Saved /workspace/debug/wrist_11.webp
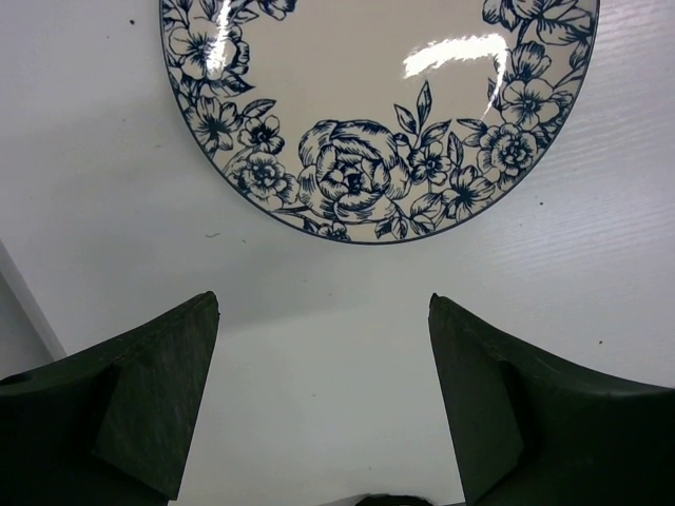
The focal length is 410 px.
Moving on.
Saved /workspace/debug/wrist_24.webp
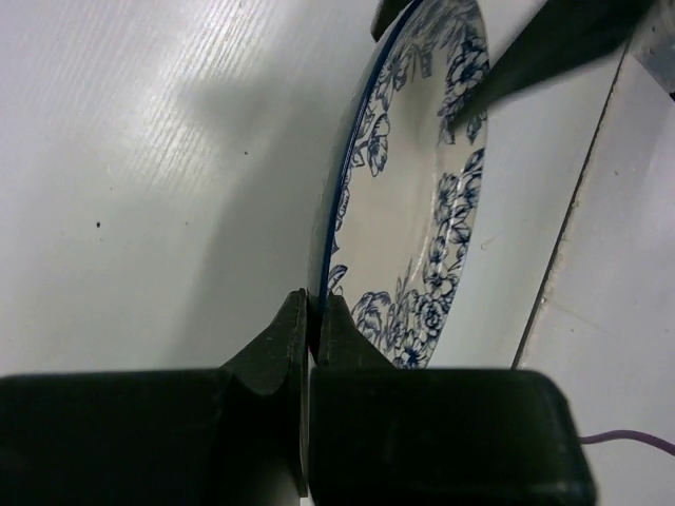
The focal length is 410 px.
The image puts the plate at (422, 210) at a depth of 0.234 m.
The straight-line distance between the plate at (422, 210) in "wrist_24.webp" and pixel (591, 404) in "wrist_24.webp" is 0.383 m.
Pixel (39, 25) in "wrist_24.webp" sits 0.230 m from the camera.
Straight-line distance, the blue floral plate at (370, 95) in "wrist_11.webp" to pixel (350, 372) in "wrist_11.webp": 0.192 m.
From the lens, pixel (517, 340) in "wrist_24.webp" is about 0.410 m away.
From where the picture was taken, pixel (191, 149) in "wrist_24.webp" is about 0.269 m away.
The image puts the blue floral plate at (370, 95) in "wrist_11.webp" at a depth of 0.232 m.
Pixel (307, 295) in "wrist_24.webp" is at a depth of 0.140 m.
